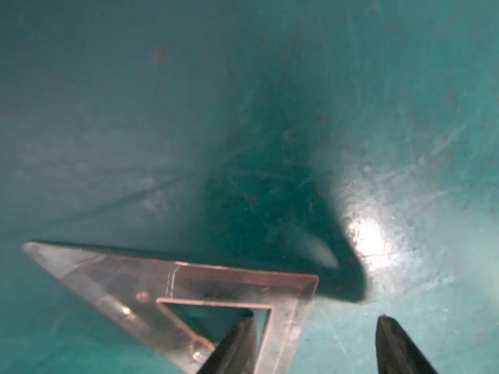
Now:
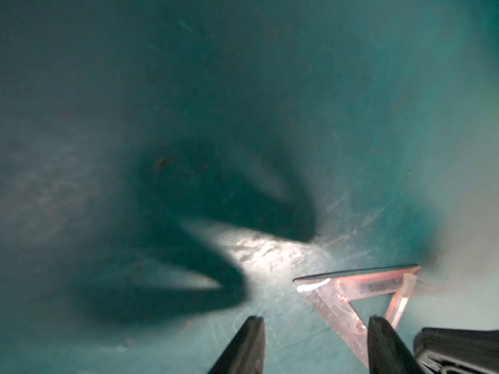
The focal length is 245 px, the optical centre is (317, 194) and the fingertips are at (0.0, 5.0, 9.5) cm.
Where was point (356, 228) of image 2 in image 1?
[424, 156]
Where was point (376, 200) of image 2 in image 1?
[451, 112]
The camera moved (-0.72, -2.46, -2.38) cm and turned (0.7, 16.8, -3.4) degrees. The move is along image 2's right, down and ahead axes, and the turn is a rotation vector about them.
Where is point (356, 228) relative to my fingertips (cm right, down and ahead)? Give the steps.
Match in image 1: (424, 156)
Lens distortion: small
Corrected for the turn = (424, 156) rotated by (-0.7, -16.8, 3.4) degrees = (348, 166)
Disparity in y = 166 − 228 = -62 px
Pixels from centre = 166 − 194 = -28 px
Depth = (focal length × move down − pixels from centre × move ahead) / disparity = (245 × (-2.46) − (-28) × (-2.38)) / (-62) = (-602.7 − 66.64) / (-62) = -669.34 / (-62) = 10.8 cm
Right of the camera = (x − centre x) × depth / focal length = (356 − 317) × 10.8 / 245 = 1.7 cm
Down from the camera = (y − centre y) × depth / focal length = (228 − 194) × 10.8 / 245 = 1.5 cm
From the fingertips = (right, down, depth) − fingertips = (1.7, 1.5, 10.8) − (0.0, 5.0, 9.5) = (1.7, -3.5, 1.3) cm
Between the fingers? no
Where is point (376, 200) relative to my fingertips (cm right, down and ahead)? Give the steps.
Match in image 1: (451, 112)
Lens distortion: small
Corrected for the turn = (451, 112) rotated by (-0.7, -16.8, 3.4) degrees = (372, 129)
Disparity in y = 129 − 200 = -71 px
Pixels from centre = 129 − 194 = -65 px
Depth = (focal length × move down − pixels from centre × move ahead) / disparity = (245 × (-2.46) − (-65) × (-2.38)) / (-71) = (-602.7 − 154.7) / (-71) = -757.4 / (-71) = 10.7 cm
Right of the camera = (x − centre x) × depth / focal length = (376 − 317) × 10.7 / 245 = 2.6 cm
Down from the camera = (y − centre y) × depth / focal length = (200 − 194) × 10.7 / 245 = 0.3 cm
From the fingertips = (right, down, depth) − fingertips = (2.6, 0.3, 10.7) − (0.0, 5.0, 9.5) = (2.6, -4.7, 1.2) cm
Between the fingers? no
